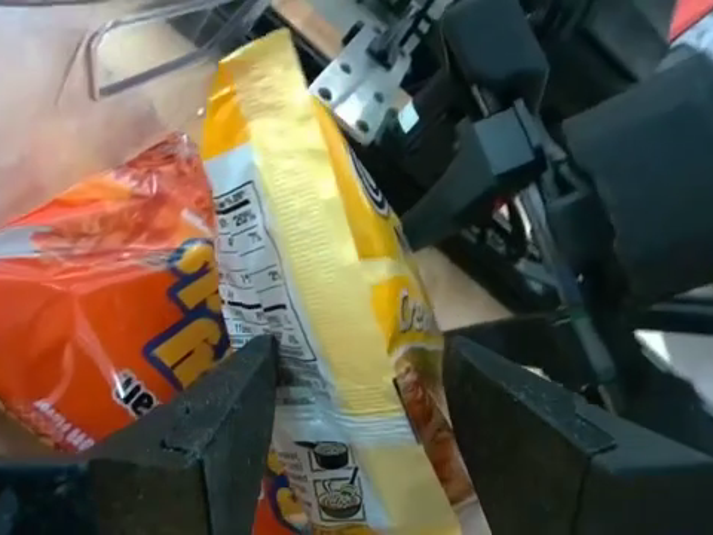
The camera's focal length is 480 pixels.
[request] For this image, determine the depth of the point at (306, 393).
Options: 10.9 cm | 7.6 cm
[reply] 10.9 cm
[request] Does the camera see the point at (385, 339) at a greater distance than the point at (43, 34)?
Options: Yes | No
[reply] No
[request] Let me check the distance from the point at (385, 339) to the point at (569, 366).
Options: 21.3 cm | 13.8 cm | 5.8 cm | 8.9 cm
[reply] 8.9 cm
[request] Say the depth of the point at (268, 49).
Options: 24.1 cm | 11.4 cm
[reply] 11.4 cm
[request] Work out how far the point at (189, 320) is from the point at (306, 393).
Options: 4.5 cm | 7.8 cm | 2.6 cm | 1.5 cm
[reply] 4.5 cm
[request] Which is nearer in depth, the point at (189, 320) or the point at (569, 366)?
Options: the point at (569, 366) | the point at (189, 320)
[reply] the point at (189, 320)
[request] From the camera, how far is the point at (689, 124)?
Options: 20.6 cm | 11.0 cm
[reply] 11.0 cm
